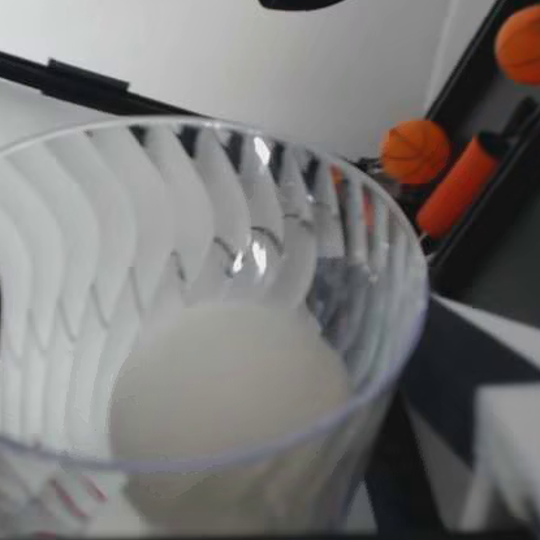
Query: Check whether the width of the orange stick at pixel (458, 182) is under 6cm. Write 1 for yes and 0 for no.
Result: 1
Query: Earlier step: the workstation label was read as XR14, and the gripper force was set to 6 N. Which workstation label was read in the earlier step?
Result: The workstation label was read as XR14.
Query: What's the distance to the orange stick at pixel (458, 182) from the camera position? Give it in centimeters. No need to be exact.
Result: approximately 73cm
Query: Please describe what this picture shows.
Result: The picture shows a close view of a clear, ribbed cup with a pale bottom or contents, with orange balls and an orange cylindrical object beside dark surfaces in the background.
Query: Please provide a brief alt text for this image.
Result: Transparent cup near small orange balls
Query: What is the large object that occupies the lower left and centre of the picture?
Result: A clear, ribbed cup
